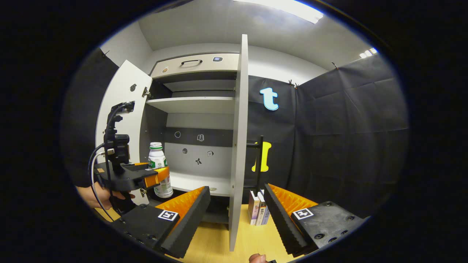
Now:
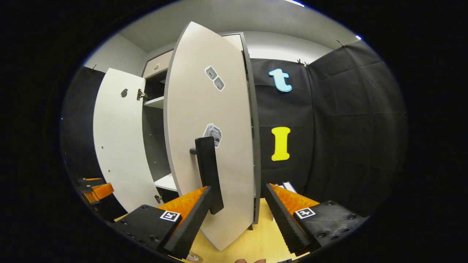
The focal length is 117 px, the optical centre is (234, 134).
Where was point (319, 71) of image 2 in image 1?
[306, 93]
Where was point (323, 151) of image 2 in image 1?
[301, 165]
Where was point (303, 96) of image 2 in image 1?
[287, 115]
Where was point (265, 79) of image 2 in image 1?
[255, 96]
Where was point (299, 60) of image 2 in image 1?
[290, 81]
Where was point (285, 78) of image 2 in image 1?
[273, 97]
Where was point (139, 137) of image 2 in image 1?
[137, 132]
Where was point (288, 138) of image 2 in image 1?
[268, 153]
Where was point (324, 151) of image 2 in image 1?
[302, 165]
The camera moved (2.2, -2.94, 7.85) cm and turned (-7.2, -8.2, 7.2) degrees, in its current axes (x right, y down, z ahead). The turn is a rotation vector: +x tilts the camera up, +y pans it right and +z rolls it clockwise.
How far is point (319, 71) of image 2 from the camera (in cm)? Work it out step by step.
Match in image 1: (306, 93)
Lens distortion: too large to triangulate
Estimated depth ≈ 72.2 cm
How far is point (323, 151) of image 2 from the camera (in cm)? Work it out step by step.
Match in image 1: (301, 165)
Lens distortion: too large to triangulate
Estimated depth ≈ 79.8 cm
